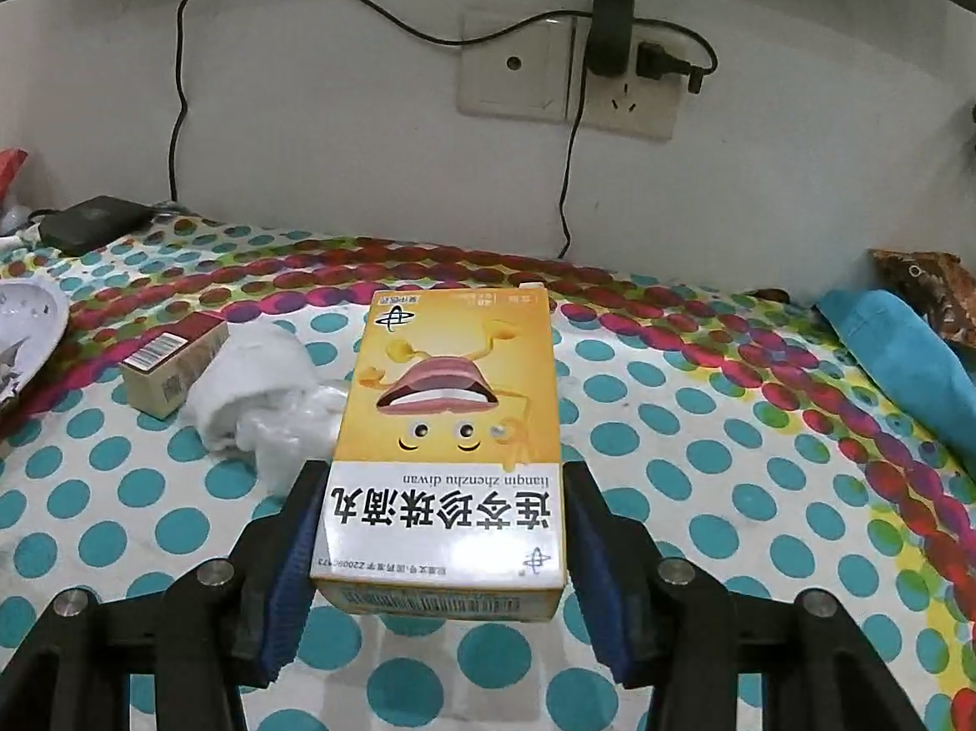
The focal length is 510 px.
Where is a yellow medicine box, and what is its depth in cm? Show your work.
Position in the image: (452, 435)
Opposite edges: (332, 453), (560, 453)
Apparent size = 560 - 332 = 228 px
Physical size ≈ 5.0 cm
Depth = focal length · physical size / apparent size = 510 · 5.0 / 228 = 11.2 cm
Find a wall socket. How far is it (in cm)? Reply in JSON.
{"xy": [564, 69], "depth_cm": 34.2}
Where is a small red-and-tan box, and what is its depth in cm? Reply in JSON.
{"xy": [172, 365], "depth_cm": 23.5}
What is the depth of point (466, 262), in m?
0.409
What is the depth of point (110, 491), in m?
0.192
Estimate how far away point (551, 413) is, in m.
0.114
